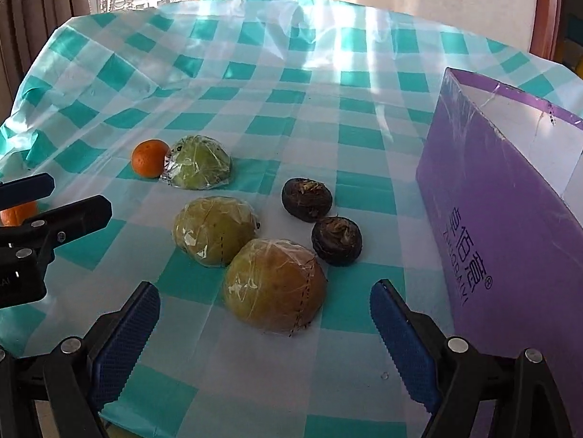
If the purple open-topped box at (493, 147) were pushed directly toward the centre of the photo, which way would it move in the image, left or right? left
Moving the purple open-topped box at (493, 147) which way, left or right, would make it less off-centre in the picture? left
